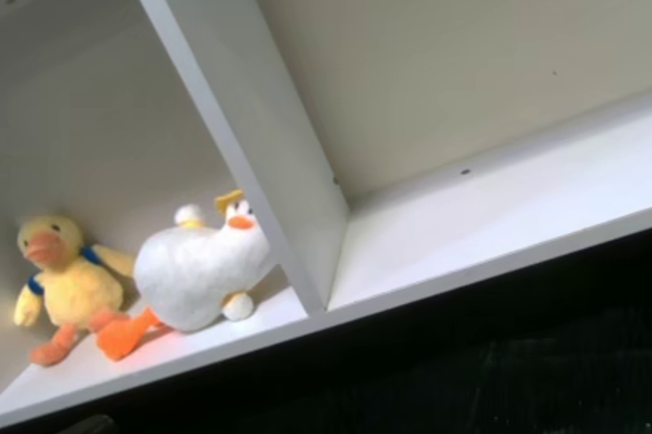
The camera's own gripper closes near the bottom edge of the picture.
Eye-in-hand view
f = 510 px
How far away from the viewer does the duck seen at column 73, row 284 sit? No need to be exact. Tell me briefly. Answer: Around 45 cm.
Should the TCP slide left or right to align with the duck seen at column 73, row 284? Tell me briefly. Answer: It's left for the duck seen at column 73, row 284.
